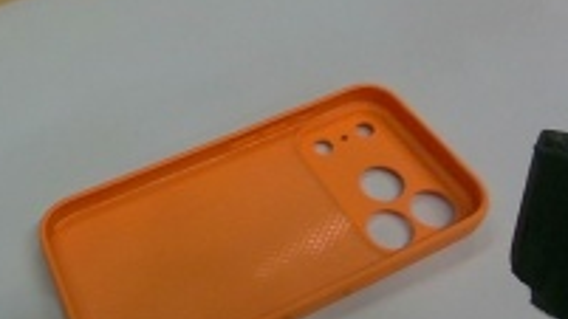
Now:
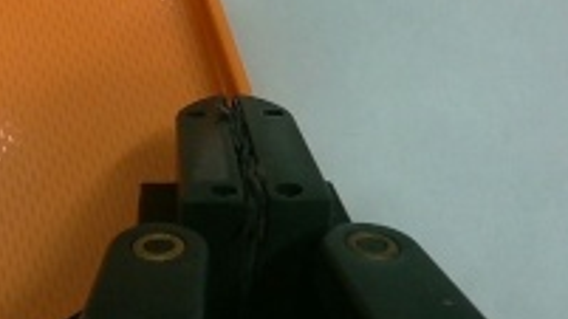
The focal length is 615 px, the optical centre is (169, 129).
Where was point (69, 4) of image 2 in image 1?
out of view
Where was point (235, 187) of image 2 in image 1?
on the gripper
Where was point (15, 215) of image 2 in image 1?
out of view
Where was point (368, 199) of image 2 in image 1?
out of view
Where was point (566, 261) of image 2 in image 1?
out of view
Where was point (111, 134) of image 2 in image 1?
out of view
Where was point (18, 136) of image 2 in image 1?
out of view
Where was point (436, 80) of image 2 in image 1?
out of view
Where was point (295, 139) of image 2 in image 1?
on the gripper
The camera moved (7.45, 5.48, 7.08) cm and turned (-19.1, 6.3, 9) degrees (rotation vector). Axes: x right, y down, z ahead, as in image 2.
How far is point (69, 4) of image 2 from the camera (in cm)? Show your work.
Same point in image 1: out of view, so can't triangulate
Depth by eye ≈ 12.6 cm
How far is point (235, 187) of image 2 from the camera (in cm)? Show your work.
Same point in image 1: it moves with the camera, so can't triangulate
Depth by eye ≈ 7.4 cm
